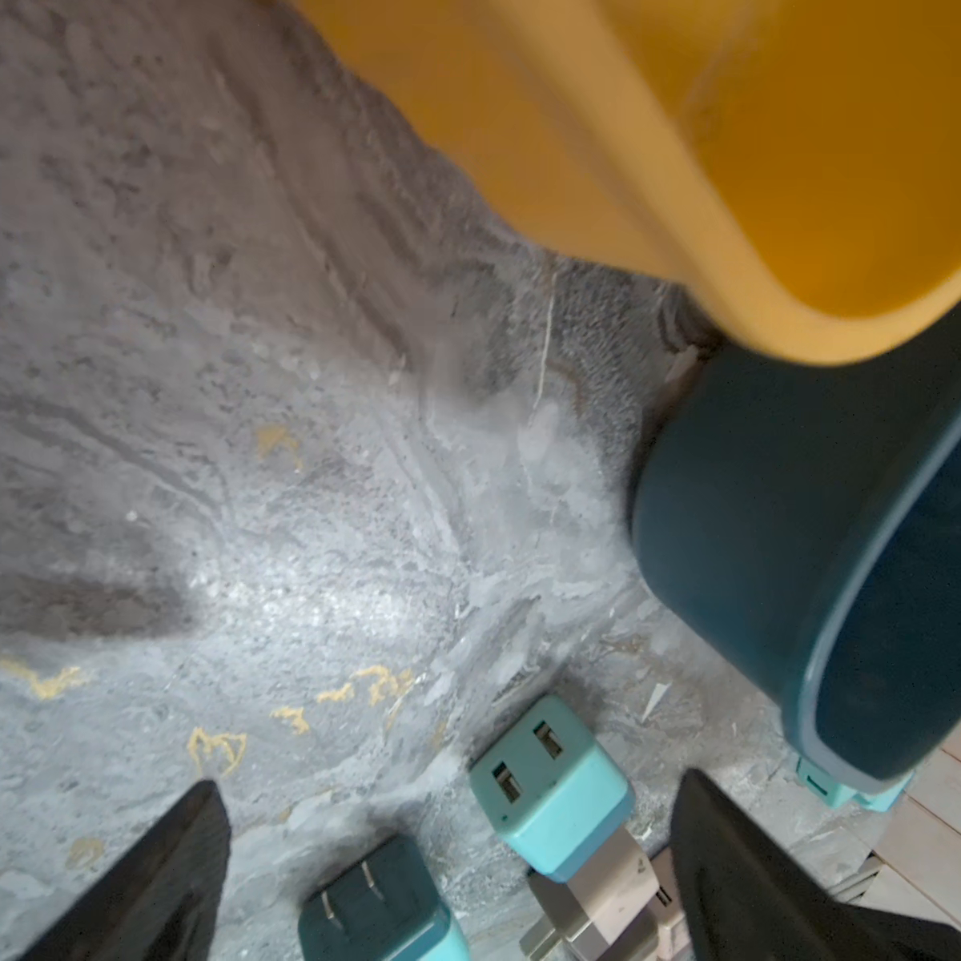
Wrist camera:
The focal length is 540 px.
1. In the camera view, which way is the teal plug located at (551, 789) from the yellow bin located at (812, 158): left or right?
left
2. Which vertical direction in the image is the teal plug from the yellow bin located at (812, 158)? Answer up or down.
down
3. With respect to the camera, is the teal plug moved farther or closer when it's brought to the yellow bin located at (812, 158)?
closer
